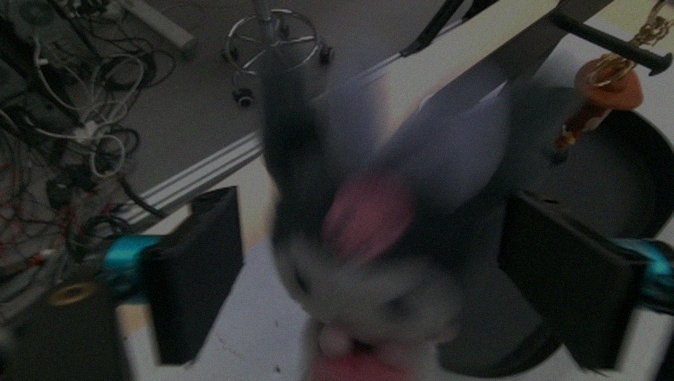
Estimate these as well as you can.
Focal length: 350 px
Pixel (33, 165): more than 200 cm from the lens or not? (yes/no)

No.

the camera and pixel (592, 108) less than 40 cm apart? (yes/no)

Yes.

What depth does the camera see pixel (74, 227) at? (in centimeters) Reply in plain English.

Depth: 99.8 cm.

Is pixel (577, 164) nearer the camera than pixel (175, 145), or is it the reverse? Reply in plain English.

Pixel (577, 164).

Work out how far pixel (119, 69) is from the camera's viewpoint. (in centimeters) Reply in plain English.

128.9 cm, roughly.

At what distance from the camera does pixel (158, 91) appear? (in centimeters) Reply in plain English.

124.2 cm or so.

